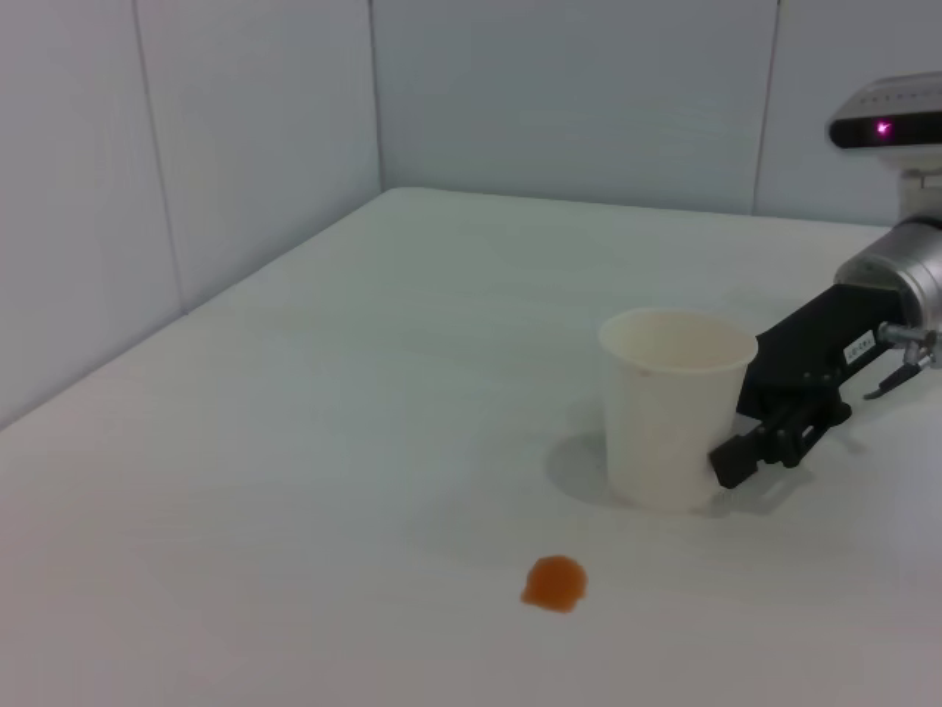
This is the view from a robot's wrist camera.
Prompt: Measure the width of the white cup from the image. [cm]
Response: Around 6.1 centimetres across.

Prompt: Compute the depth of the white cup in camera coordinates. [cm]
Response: It's roughly 38.5 centimetres from the lens.

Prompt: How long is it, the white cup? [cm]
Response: It comes to about 9.6 centimetres.

